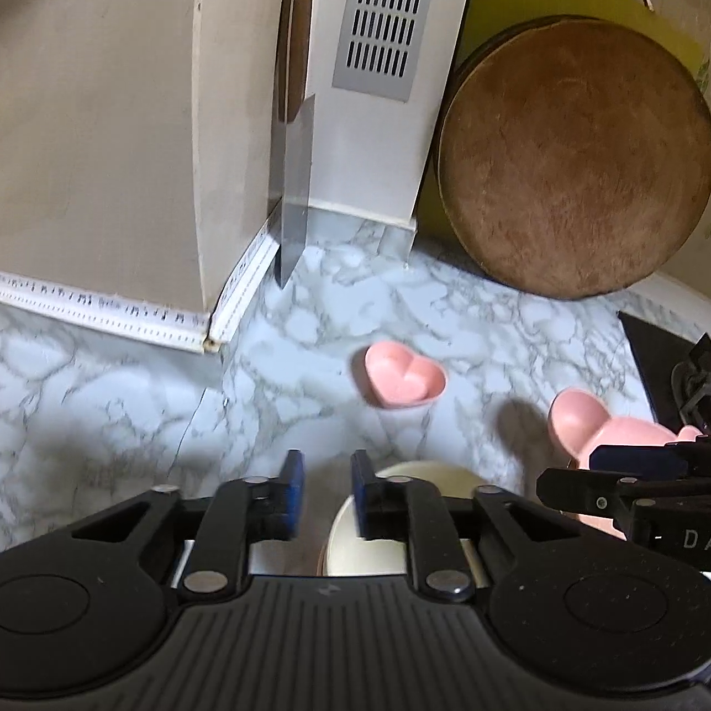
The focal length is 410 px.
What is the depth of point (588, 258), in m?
0.452
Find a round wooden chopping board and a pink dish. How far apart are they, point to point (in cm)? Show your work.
Round wooden chopping board: at (575, 146), depth: about 34.2 cm
Pink dish: at (404, 378), depth: about 38.3 cm
Offset in the image plane: about 31.5 cm
Depth offset = 38.3 - 34.2 = 4.1 cm
Distance = sqrt(offset in the image plane^2 + depth offset^2) = sqrt(31.5^2 + 4.1^2) = 31.8 cm
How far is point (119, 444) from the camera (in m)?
0.301
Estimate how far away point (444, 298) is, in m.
0.476
